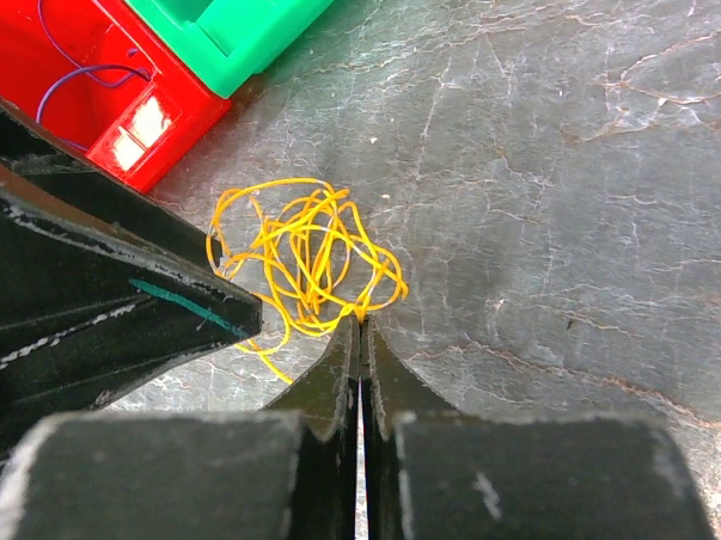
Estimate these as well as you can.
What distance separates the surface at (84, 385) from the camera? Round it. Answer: 5 in
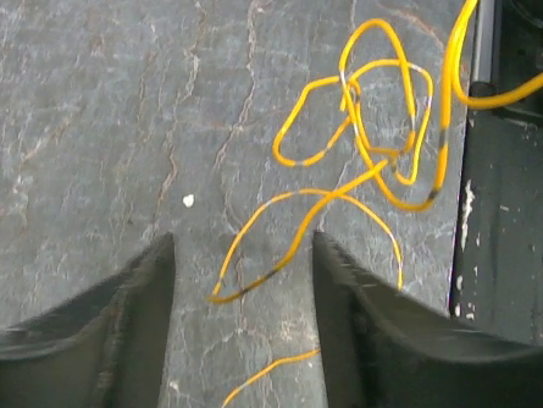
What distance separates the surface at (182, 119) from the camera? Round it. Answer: 12 in
